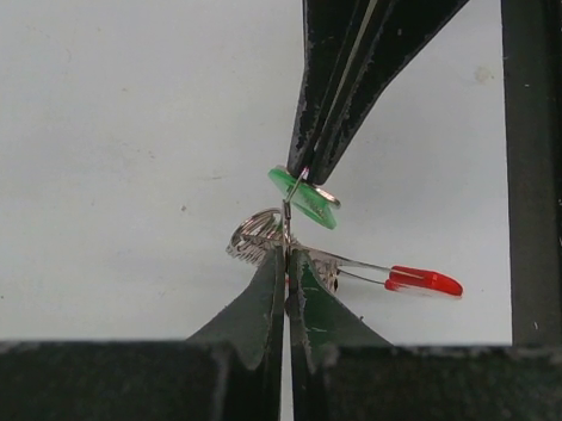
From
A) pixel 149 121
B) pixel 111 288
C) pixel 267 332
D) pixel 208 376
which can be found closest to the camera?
pixel 208 376

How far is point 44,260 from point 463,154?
358mm

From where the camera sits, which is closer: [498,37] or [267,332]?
[267,332]

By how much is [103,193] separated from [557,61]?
0.382m

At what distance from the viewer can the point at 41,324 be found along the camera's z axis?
39.7 centimetres

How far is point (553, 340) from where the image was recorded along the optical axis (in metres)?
0.302

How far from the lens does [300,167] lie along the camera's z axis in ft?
0.432

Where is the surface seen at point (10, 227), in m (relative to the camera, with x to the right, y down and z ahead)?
(-0.247, 0.015, 0.428)

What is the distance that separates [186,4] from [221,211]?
205 millimetres

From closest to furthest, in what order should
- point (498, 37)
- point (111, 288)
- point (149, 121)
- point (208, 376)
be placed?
point (208, 376) → point (498, 37) → point (111, 288) → point (149, 121)

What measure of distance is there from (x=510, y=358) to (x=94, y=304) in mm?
400

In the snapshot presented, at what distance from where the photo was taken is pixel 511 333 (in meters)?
0.307

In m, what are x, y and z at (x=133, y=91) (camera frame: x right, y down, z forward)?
(-0.135, -0.109, 0.425)

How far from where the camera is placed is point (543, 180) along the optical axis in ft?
1.065

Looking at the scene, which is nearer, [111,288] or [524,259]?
[524,259]

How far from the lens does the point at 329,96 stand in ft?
0.381

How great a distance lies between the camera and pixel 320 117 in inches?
4.79

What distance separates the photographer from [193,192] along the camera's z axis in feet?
1.272

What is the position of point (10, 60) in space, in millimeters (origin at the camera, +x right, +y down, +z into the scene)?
(-274, -152, 472)

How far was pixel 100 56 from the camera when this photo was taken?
443 millimetres

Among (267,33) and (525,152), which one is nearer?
(525,152)

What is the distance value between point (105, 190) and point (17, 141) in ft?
0.379

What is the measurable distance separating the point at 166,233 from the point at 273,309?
0.306 metres
